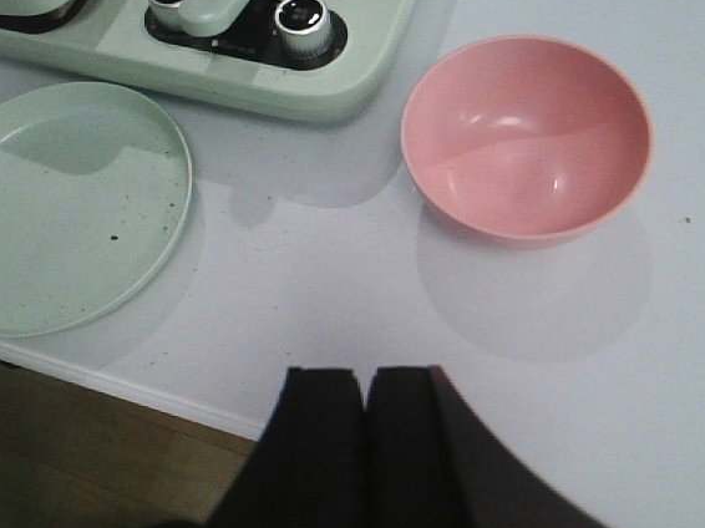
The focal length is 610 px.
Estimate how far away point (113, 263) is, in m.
0.386
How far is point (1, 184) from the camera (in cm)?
41.9
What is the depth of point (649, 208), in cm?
37.5
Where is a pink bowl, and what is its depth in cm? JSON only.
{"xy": [526, 132], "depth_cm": 38.0}
